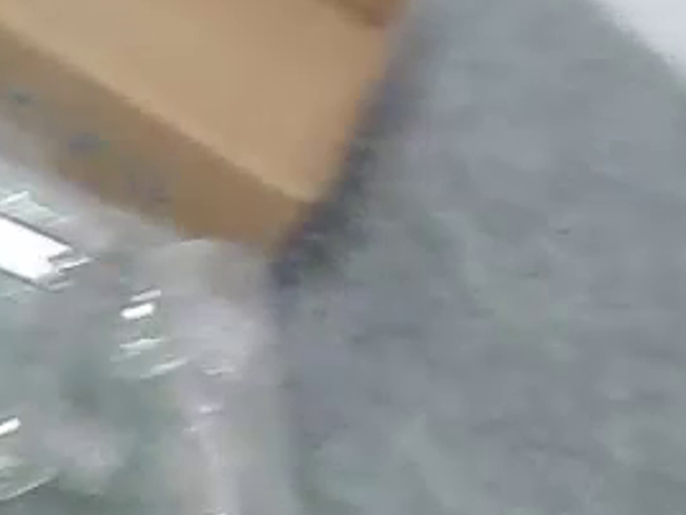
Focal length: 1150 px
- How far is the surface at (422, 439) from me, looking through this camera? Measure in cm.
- 37.3cm
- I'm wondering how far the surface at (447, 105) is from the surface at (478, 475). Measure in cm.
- 16.5cm
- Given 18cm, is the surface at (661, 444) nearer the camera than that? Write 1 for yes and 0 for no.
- 0
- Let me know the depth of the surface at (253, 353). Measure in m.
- 0.352m
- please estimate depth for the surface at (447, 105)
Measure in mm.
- 477mm
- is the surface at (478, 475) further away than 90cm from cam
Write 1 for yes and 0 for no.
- 0
